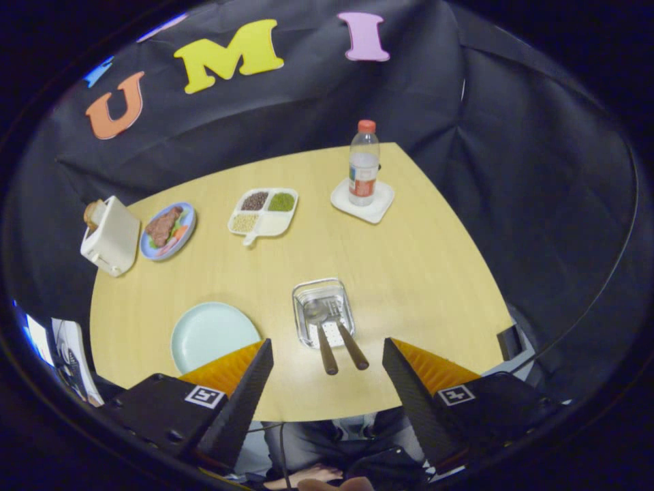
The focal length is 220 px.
what depth is the bare plate seen at (211, 334) at
Give it in cm. Roughly is fine. Number only.
Answer:
34
Point (188, 156) vs point (382, 326), which is nearer the lens?
Answer:
point (382, 326)
Which of point (187, 312) and point (402, 108) is the camera farther from?
Answer:
point (402, 108)
Point (239, 337) — depth (cm)? Roughly is fine. Number only.
Answer:
34
how far away is point (442, 264) from the camera in this shot
Give it in cm. Roughly is fine. Number only.
Answer:
38
How far is the bare plate seen at (211, 334) away from point (239, 337) (cm)? Roughly is fine. Number only.
Answer:
6
Tell me the distance between the camera and point (314, 98). Give it in cm. Roughly is fine. Number only.
Answer:
60
